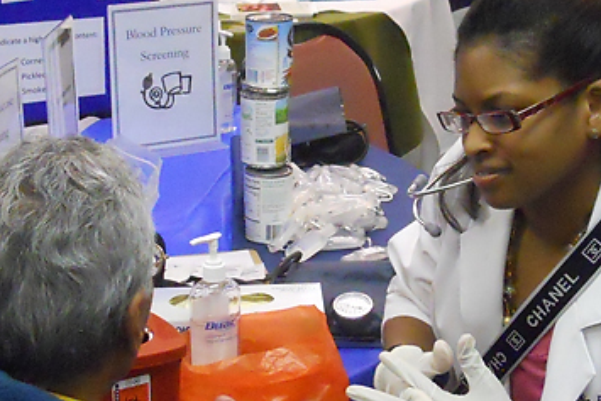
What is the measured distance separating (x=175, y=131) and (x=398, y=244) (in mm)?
775

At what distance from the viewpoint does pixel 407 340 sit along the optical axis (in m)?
1.62

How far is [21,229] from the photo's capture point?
3.07 ft

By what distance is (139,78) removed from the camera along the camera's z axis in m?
2.27

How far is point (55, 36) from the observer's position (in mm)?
1933

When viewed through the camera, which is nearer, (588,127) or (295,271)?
(588,127)

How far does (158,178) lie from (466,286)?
0.74 meters

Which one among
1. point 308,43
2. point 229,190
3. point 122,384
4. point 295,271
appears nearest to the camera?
point 122,384

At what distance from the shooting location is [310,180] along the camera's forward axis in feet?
7.11

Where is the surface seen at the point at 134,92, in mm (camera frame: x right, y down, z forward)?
(-316, -206, 2282)

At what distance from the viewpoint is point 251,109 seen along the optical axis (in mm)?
1878

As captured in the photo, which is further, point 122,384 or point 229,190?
point 229,190

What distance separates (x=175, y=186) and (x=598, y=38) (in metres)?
0.98

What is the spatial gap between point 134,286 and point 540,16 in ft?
2.32

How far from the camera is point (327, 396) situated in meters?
1.49

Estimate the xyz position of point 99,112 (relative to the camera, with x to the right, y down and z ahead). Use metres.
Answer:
(-0.43, -0.19, 2.58)

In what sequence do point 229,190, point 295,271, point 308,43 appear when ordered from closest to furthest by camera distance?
point 295,271
point 229,190
point 308,43

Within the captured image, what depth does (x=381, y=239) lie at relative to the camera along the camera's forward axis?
1.99 metres

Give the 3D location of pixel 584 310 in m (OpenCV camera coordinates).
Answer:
(0.35, 0.13, 1.42)

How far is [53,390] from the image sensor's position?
975 millimetres

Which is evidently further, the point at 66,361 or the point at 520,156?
the point at 520,156

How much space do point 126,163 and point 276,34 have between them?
0.85 metres

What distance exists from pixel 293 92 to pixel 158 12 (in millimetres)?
549
